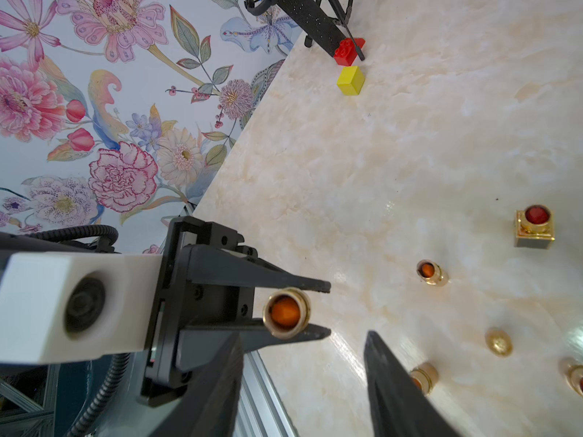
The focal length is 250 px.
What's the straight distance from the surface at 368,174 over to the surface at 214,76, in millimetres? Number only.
436

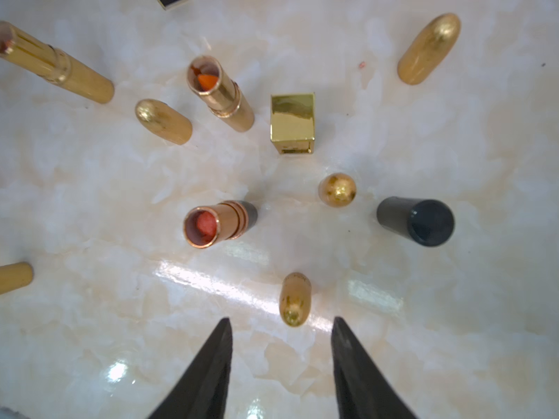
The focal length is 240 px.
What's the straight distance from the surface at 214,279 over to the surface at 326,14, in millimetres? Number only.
180

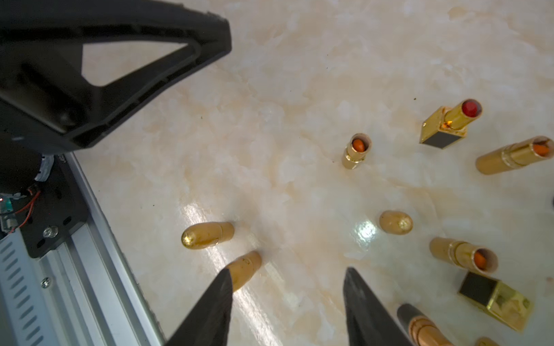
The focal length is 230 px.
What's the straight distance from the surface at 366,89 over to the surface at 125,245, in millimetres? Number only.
309

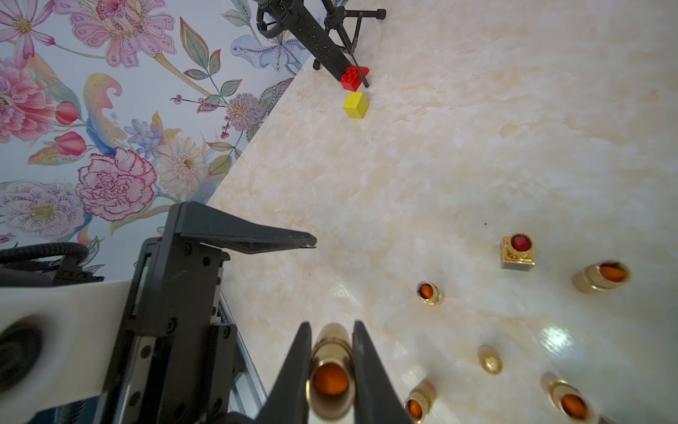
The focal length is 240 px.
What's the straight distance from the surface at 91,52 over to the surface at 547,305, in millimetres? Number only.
709

